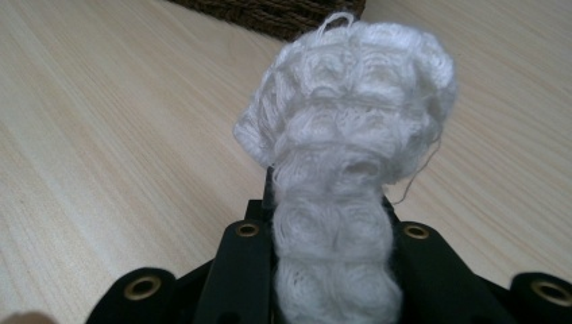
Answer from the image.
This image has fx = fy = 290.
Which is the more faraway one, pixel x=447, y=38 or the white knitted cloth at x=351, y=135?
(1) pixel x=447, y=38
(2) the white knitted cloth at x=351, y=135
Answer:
1
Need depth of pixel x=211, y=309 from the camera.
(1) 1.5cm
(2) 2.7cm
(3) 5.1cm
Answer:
3
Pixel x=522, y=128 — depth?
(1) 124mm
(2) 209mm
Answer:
2
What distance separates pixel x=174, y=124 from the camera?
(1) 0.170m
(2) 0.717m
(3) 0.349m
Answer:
1
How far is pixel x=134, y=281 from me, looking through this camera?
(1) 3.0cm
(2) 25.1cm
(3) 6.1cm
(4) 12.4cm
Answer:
3
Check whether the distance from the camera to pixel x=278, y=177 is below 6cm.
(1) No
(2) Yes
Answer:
1
